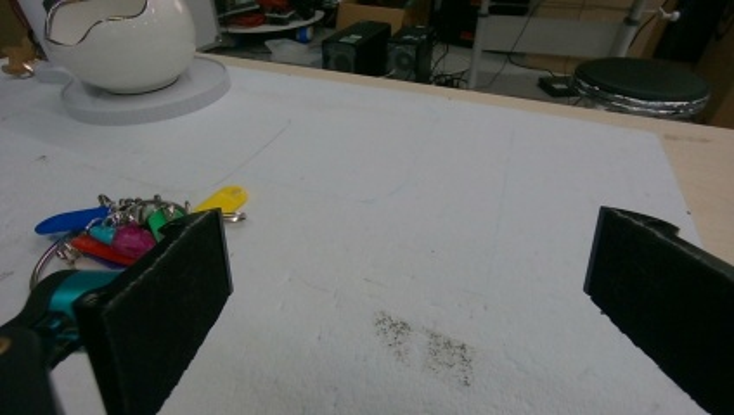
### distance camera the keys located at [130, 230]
approx. 219 millimetres

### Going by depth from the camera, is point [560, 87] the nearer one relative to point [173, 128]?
no

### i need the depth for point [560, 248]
approx. 229 millimetres

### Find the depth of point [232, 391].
approx. 163 millimetres

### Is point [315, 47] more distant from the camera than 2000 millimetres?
yes

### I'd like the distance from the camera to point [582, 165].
approx. 298 millimetres

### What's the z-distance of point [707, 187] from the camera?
approx. 278 millimetres

